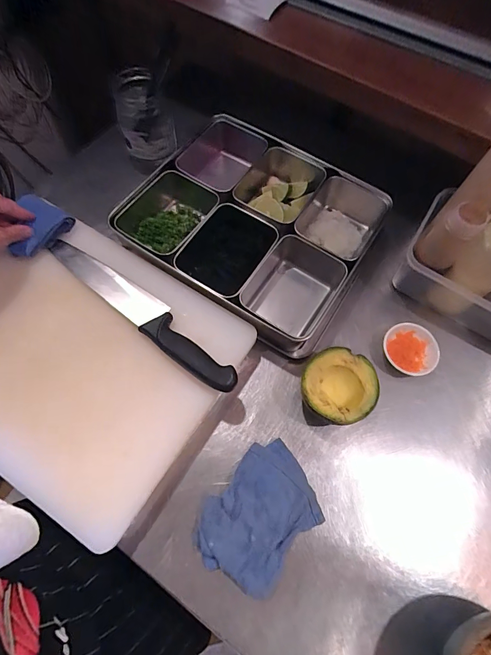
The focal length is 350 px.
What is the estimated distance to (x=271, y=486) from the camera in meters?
0.40

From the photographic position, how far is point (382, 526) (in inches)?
16.24

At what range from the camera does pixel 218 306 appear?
456mm

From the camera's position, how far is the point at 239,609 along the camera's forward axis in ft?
1.26

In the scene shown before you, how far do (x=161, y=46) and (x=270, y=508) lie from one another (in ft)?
2.38

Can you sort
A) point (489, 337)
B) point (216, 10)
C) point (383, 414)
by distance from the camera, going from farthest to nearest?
point (216, 10) > point (489, 337) > point (383, 414)

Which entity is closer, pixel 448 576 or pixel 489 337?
pixel 448 576

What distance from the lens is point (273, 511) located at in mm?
393

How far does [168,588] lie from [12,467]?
21.7 cm

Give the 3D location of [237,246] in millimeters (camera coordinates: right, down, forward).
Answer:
(-12, -119, 515)

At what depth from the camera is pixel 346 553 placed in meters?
0.40

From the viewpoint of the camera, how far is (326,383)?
445mm

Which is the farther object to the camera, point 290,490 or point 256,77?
point 256,77

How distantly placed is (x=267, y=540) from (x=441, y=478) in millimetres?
229

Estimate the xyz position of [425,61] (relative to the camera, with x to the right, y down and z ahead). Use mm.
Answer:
(256, -379, 498)

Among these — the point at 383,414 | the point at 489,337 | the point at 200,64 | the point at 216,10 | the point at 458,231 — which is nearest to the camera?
the point at 458,231

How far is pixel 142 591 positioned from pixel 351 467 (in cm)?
33.4

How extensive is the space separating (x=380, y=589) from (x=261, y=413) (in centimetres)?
22.9

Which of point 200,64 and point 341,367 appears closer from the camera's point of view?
point 341,367

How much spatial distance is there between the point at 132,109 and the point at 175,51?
0.568 ft

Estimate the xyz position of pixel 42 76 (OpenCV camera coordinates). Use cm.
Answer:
(-48.2, -59.5, 82.8)

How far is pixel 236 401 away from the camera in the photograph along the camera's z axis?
1.518 feet

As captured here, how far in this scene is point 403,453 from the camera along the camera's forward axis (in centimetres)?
44.3
